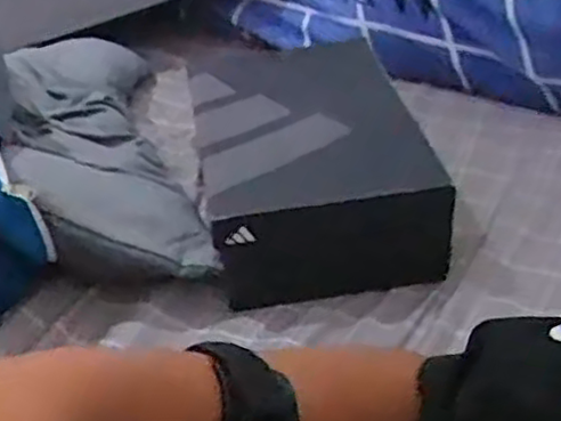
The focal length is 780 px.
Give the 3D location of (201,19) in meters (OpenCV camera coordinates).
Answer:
(-0.116, -0.277, 1.144)

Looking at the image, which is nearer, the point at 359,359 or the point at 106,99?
the point at 359,359

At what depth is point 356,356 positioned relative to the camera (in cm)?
37.1

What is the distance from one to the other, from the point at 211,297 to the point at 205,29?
519 mm

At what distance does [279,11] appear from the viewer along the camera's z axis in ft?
3.777

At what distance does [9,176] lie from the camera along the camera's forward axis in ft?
2.311

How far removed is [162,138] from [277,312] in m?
0.344

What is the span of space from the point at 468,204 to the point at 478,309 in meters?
0.165

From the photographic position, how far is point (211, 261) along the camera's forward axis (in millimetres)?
739

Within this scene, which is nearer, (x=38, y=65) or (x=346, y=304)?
(x=346, y=304)

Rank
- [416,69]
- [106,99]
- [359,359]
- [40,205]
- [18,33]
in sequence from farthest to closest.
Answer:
[18,33] > [416,69] > [106,99] > [40,205] > [359,359]

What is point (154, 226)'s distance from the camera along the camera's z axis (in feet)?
2.505

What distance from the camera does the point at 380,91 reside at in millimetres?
874

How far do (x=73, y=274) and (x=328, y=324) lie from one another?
25.3 centimetres

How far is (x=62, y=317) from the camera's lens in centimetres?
72.6

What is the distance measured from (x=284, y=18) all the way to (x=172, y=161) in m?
0.323

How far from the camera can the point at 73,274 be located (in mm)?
755

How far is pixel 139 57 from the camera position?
111.3 cm

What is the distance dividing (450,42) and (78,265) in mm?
568

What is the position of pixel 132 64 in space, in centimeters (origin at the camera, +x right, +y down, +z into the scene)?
(-20.7, -20.5, 109.6)

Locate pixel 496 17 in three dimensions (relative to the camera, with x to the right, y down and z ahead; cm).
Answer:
(26.7, -23.8, 99.0)

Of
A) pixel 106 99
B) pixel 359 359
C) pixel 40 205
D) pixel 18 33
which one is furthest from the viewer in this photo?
pixel 18 33

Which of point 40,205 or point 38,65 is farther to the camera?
point 38,65
